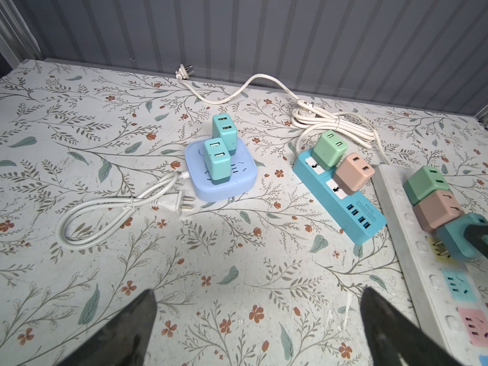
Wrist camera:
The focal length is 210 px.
**Question:** If you trim the photo inward from its left edge, which gets cut off first, the teal plug @ column 217, row 158 or the green plug @ column 329, row 149?
**Answer:** the teal plug

**Question:** If the camera were pointing due north, would the teal plug @ column 217, row 158 be east or west of the green plug @ column 329, row 149?
**Answer:** west

